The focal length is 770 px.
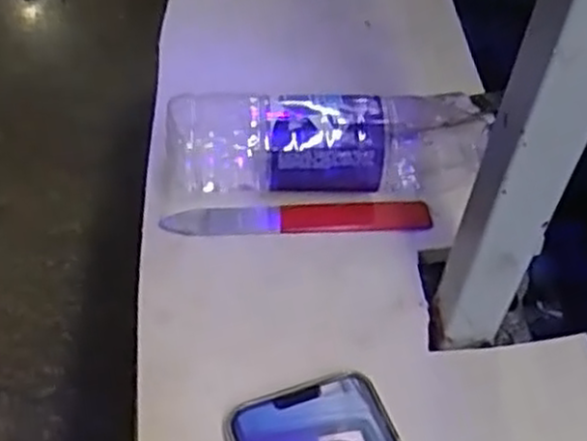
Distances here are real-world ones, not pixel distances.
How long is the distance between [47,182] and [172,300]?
1.152 m

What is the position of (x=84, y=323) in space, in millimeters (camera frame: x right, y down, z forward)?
(-343, 169, 1264)

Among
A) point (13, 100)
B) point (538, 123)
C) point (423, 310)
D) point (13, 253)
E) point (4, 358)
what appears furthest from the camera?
point (13, 100)

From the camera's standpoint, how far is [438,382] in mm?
417

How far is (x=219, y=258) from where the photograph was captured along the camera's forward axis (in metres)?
0.471

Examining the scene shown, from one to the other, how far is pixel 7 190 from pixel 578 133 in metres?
1.363

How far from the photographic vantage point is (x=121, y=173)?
150.7 centimetres

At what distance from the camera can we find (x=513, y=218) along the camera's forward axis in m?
0.356

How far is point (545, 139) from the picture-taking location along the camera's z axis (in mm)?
320

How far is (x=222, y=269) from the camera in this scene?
0.464m

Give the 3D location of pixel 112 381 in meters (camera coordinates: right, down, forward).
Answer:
(-0.281, 0.249, 1.192)

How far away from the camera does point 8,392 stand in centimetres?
123.1

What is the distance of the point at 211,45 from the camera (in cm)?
65.1

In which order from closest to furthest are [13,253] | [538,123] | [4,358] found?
[538,123]
[4,358]
[13,253]

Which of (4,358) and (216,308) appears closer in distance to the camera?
(216,308)

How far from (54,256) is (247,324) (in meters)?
1.039

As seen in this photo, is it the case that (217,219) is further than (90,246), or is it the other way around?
(90,246)

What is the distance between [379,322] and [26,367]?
0.963 metres

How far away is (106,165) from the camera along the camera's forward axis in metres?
1.523

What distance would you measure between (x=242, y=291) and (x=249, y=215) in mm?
60

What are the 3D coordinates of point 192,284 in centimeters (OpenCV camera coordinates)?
(-6.0, 3.8, 45.6)

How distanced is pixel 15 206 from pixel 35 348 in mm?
343

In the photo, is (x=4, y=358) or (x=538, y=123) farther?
(x=4, y=358)
